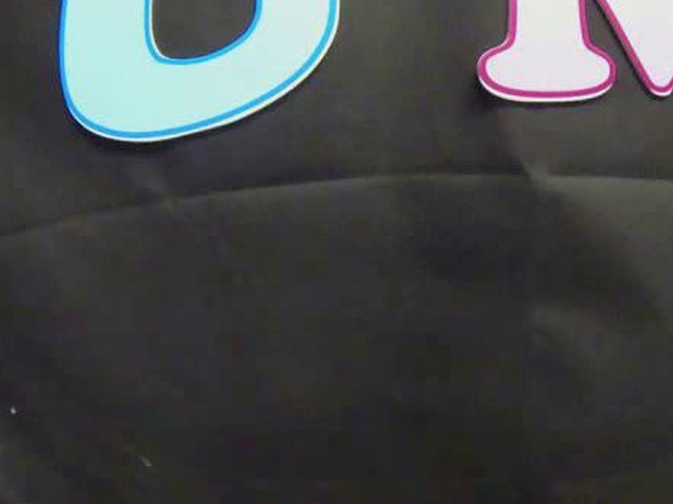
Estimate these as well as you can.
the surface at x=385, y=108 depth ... 0.413 metres
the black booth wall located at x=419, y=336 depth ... 0.467 metres
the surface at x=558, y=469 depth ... 0.480 metres
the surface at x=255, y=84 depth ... 0.425 metres
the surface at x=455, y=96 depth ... 0.399 metres
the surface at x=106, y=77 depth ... 0.442 metres
